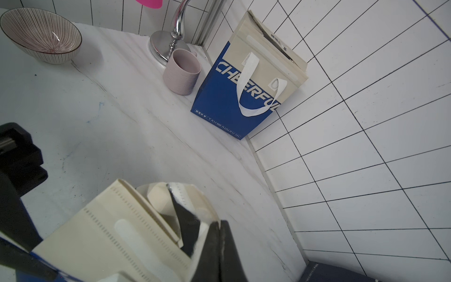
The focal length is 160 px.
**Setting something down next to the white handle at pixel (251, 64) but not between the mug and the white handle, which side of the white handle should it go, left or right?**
right

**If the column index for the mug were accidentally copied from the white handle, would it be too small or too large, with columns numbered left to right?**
too large

